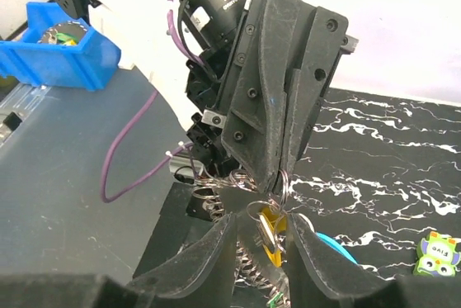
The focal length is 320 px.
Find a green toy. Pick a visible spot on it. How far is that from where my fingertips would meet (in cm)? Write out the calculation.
Where the fingertips would meet: pixel (261, 221), depth ≈ 14.9 cm
Green toy: pixel (439, 258), depth ≈ 44.8 cm
Forward = object depth − fingertip depth = 44.8 − 14.9 = 29.9 cm
Right of the fingertips ≈ 24.6 cm
Down from the fingertips ≈ 9.1 cm
Straight-line distance = √(forward² + right² + down²) = √(29.9² + 24.6² + 9.1²) = 39.8 cm
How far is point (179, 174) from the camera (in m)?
0.57
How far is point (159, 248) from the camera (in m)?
0.50
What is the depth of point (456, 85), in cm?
63.8
